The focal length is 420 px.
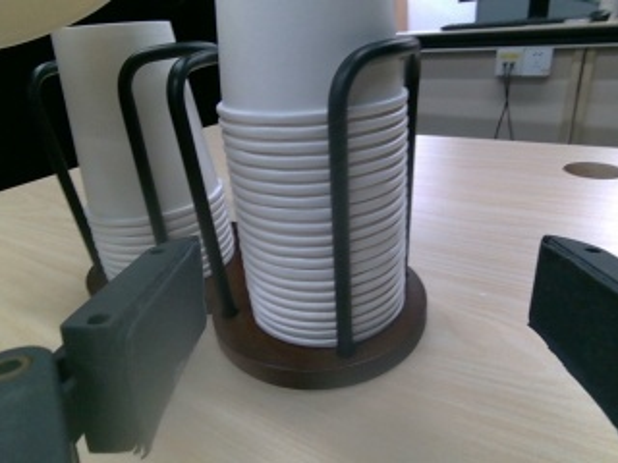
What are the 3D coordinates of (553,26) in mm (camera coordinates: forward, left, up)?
(1250, -757, 637)

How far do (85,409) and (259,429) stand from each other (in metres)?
0.10

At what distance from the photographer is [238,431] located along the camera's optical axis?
0.16 metres

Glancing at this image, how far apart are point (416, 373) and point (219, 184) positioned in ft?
0.49

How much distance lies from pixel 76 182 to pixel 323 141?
1.407 ft

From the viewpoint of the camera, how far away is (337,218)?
0.15 meters

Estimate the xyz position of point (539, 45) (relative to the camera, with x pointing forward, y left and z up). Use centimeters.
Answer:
(128.5, -73.3, 59.2)

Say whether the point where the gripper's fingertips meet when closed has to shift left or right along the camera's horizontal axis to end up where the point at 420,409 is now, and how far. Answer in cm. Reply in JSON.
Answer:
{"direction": "right", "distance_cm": 2.8}

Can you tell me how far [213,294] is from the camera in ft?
0.74

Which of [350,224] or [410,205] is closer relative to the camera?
[350,224]

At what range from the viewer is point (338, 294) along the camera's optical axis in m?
0.16

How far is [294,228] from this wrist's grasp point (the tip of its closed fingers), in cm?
4.9

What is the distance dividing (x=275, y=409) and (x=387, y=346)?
0.172 ft

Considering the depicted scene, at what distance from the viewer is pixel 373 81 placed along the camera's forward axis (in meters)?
0.14

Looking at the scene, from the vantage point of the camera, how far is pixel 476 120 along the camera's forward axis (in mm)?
1571

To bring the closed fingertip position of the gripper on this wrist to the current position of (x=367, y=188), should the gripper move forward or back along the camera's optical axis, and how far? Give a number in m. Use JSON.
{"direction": "forward", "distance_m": 0.041}

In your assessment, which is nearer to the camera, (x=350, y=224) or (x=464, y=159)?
(x=350, y=224)

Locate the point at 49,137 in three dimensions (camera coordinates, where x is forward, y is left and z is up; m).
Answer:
(0.226, 0.135, 0.049)

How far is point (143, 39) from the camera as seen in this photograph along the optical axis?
195 millimetres

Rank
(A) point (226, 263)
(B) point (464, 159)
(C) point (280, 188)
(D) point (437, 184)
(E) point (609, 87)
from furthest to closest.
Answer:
(E) point (609, 87) → (B) point (464, 159) → (D) point (437, 184) → (A) point (226, 263) → (C) point (280, 188)

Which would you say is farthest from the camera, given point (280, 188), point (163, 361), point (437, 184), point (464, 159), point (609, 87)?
point (609, 87)

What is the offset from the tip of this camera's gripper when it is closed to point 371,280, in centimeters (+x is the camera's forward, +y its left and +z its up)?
(5.9, -1.1, -1.4)

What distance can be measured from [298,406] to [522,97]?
5.239 feet

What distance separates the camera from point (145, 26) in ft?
0.64

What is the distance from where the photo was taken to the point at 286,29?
131 millimetres

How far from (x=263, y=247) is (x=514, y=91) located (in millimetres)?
1582

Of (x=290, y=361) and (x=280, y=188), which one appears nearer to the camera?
(x=280, y=188)
